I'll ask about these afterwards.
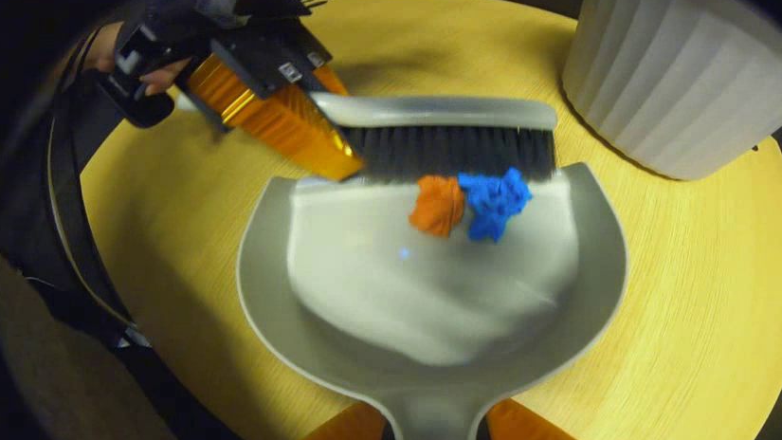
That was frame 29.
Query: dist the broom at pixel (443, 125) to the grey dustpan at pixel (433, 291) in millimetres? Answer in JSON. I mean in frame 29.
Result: {"estimate_mm": 114}
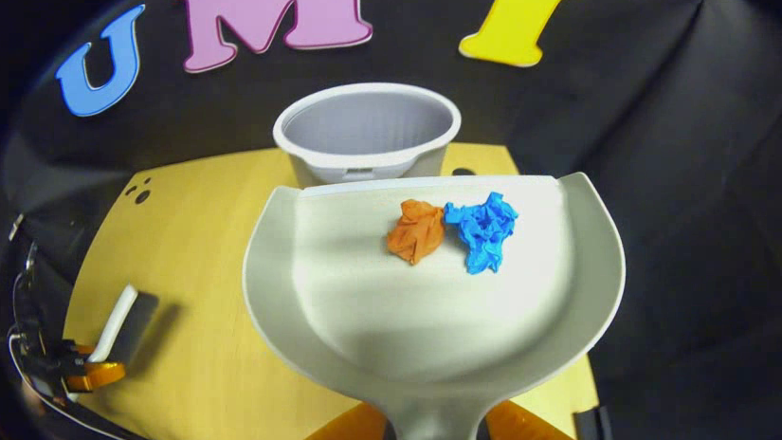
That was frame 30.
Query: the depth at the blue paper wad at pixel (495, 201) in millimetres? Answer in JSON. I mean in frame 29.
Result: {"estimate_mm": 180}
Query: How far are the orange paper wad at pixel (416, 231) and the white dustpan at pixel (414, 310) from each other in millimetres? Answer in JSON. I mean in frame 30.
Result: {"estimate_mm": 53}
